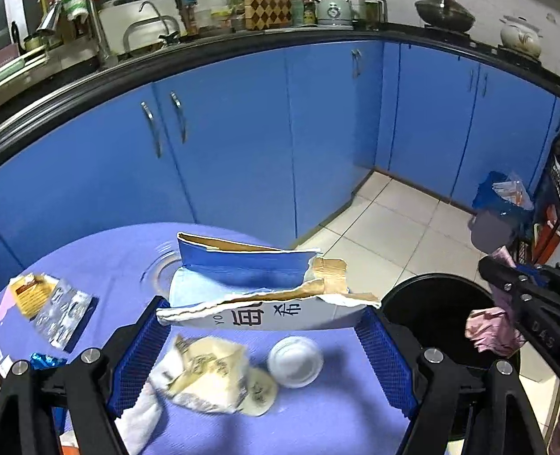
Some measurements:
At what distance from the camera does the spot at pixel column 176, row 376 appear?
0.170 meters
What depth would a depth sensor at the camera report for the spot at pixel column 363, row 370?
0.185 meters
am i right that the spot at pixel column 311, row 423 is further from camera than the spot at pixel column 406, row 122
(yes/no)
no
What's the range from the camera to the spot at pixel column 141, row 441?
0.133 meters
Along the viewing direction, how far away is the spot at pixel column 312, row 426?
0.156 meters
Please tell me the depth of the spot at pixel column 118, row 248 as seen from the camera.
0.300 meters
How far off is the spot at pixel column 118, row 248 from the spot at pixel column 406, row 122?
1.307 meters
